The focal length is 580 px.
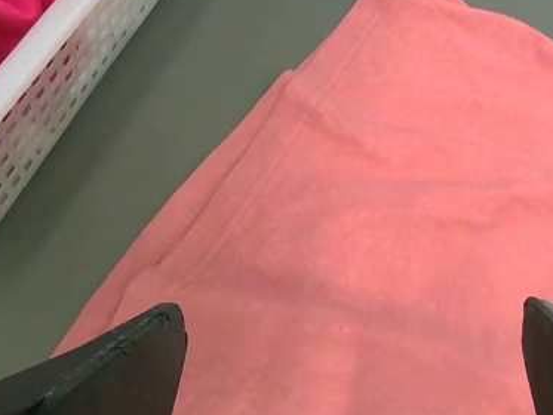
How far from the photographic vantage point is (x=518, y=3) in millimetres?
391

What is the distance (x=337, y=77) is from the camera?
1.183 ft

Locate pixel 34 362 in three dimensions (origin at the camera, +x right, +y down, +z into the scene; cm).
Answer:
(-11.6, 7.5, 28.9)

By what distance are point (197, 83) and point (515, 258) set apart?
212 millimetres

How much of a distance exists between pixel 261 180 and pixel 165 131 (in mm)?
63

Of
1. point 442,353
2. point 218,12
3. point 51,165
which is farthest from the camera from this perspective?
point 218,12

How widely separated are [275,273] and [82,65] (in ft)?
0.472

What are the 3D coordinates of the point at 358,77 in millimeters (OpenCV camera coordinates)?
(51, -80, 361)

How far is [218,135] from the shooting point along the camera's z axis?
1.128 ft

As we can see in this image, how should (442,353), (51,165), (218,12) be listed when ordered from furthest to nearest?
(218,12)
(51,165)
(442,353)

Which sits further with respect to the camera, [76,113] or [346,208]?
[76,113]

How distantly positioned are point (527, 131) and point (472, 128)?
1.40 inches

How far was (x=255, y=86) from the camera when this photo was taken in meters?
0.358

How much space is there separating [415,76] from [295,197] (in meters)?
0.115

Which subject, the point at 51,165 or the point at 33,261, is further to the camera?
the point at 51,165

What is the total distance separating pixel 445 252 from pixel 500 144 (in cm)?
8.2

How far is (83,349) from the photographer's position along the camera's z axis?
4.46 inches

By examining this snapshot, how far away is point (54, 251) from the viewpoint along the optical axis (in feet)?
1.028

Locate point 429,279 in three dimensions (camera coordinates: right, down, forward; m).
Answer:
(0.083, 0.039, 0.306)

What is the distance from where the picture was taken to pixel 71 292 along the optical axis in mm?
304

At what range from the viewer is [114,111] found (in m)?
0.350

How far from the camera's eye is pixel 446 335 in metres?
0.292

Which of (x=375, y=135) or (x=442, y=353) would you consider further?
(x=375, y=135)
